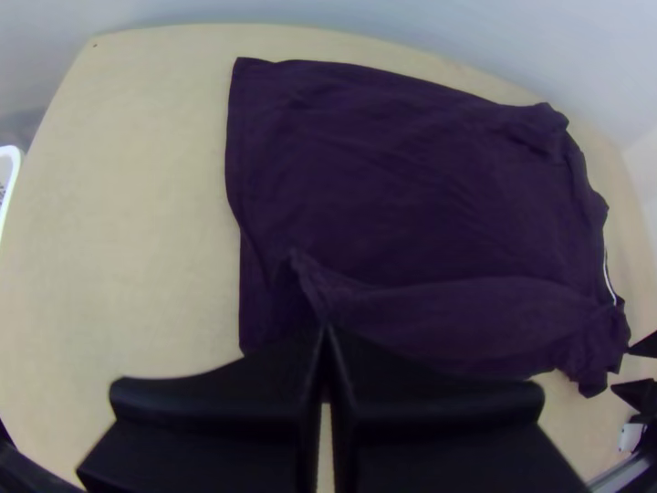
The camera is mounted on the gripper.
Which of the point at <168, 360> and the t-shirt at <419, 183> is at the greater distance from the camera?
[1] the point at <168, 360> [2] the t-shirt at <419, 183>
2
Need depth of the point at <464, 88> from the camera.
[1] 0.221 m [2] 1.424 m [3] 0.766 m [4] 0.412 m
4
Depth check: is the point at <72, 274> in front of the point at <168, 14> from the camera's point of view?
[1] No [2] Yes
2
How far is the point at <547, 152> from me, looking through this camera?
[1] 0.398 m [2] 0.623 m
1
Determine the distance from the point at <537, 257> to the t-shirt at <419, 183>.
[1] 0.182 m [2] 0.090 m [3] 0.372 m
1
Guess how far the point at <182, 77> is from the lens.
[1] 0.066 m [2] 0.678 m [3] 0.311 m [4] 0.143 m
3
What is the depth value of the point at <537, 257>?
[1] 0.331 m [2] 0.167 m
1
How long would a straight line from the point at <547, 152> to the point at <464, 88> be?
[1] 0.090 m [2] 0.169 m [3] 0.319 m [4] 0.048 m
2
